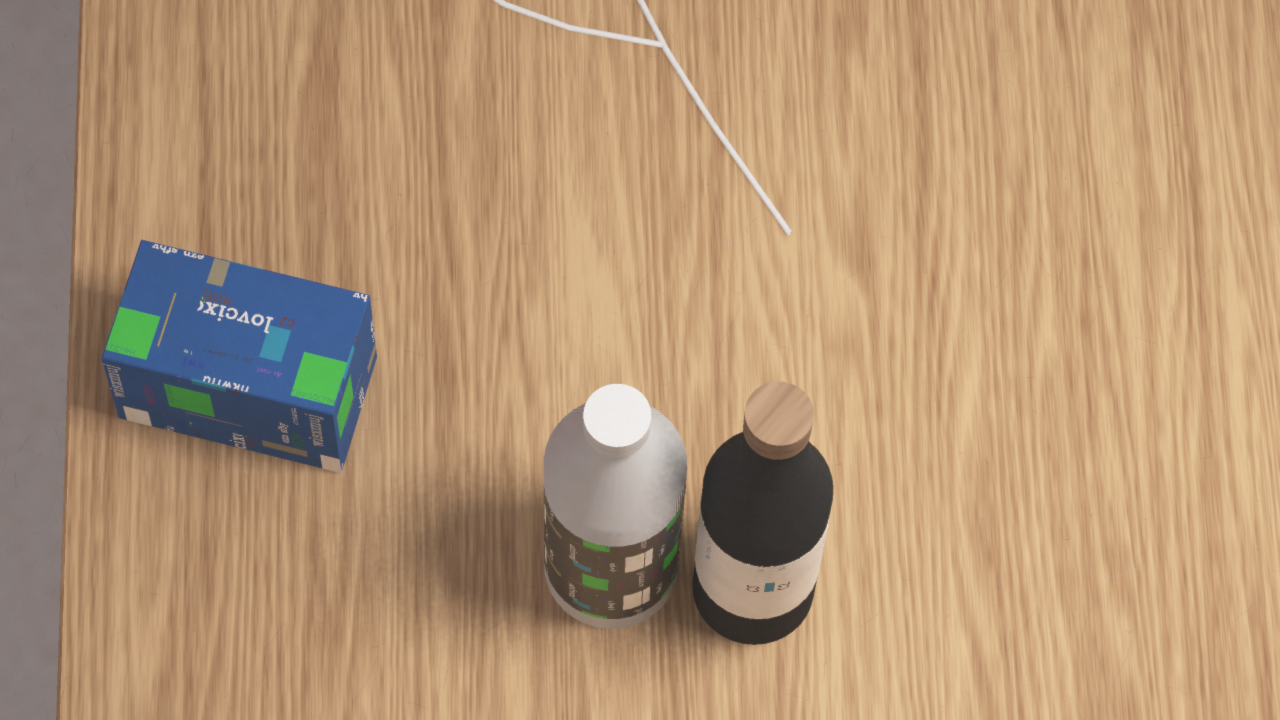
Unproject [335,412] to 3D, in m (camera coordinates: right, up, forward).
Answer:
(-0.146, -0.025, 1.787)

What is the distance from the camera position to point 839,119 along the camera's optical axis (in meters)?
1.935

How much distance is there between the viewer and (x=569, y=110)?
76.12 inches

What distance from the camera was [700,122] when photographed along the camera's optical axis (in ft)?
6.340

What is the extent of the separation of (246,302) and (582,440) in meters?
0.216

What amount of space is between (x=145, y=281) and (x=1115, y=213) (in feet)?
1.630

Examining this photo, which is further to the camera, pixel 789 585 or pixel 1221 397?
pixel 1221 397

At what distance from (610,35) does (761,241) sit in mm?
139

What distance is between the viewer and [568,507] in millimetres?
1698

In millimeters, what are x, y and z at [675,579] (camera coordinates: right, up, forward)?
(17, -107, 1829)

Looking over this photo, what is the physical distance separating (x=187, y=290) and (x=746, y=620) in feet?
1.025

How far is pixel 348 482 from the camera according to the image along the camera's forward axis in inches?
72.94

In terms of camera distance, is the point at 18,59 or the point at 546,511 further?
the point at 18,59

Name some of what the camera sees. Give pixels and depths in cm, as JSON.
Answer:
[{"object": "bottle", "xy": [763, 521], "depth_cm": 168.3}]

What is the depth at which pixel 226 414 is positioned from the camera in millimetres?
1818

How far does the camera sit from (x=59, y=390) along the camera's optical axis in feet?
9.003

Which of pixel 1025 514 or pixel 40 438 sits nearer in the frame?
pixel 1025 514

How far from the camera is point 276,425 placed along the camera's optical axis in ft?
5.952
